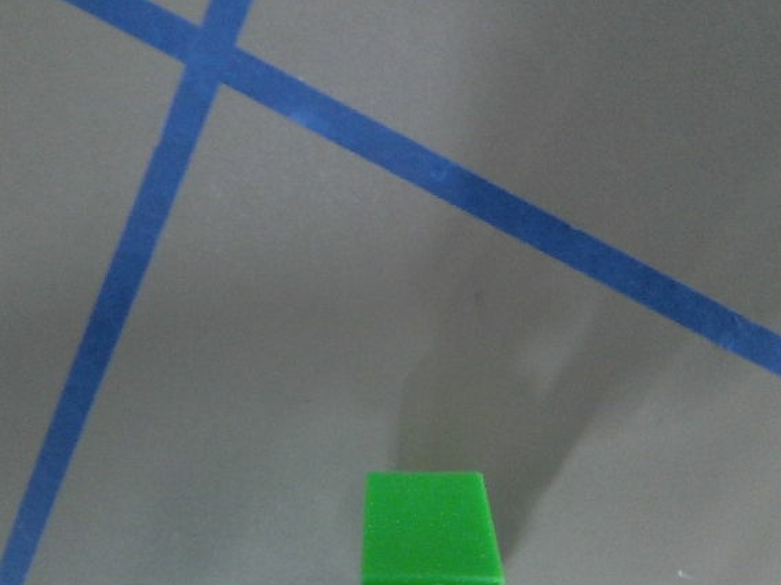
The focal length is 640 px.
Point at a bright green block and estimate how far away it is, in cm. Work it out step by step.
Pixel: (431, 555)
Edge pixels: (364, 553), (497, 553)
Span in pixels = 497 - 364 = 133 px
Physical span ≈ 2.9 cm
Distance from the camera = focal length · physical span / span in pixels = 640 · 2.9 / 133 = 14.0 cm
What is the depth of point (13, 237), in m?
0.182
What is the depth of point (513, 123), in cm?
16.4
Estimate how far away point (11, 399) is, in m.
0.197
